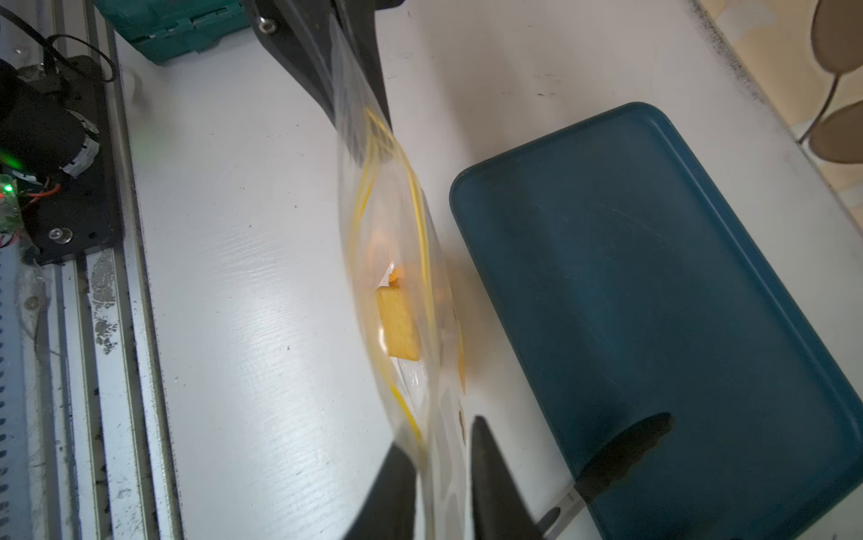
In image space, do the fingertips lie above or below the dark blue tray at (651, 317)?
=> The fingertips appear below the dark blue tray at (651, 317) in the photo.
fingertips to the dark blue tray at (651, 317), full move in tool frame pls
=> Measured from the fingertips in the end effector's frame, the dark blue tray at (651, 317) lies 19.9 cm right, 8.0 cm down and 17.3 cm forward.
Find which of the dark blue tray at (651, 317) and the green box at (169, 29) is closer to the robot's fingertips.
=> From the fingertips, the nearer of the dark blue tray and the green box is the dark blue tray.
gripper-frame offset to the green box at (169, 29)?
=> Using the gripper's own axes, the move from the fingertips to the green box at (169, 29) is 27.3 cm left, 15.0 cm up and 30.4 cm forward.
